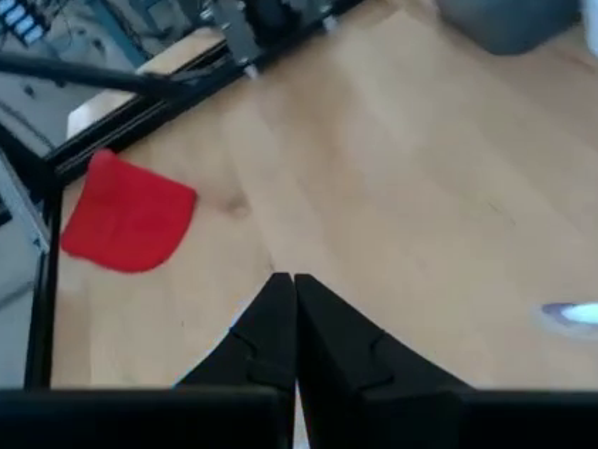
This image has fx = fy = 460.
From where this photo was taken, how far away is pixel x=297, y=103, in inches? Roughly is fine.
19
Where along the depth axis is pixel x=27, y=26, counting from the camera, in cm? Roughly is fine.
157
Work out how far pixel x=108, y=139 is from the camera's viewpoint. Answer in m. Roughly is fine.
0.57
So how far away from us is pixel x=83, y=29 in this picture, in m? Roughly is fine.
3.15
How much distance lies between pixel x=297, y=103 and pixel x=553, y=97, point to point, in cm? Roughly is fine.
23
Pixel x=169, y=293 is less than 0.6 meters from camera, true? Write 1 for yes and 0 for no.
1
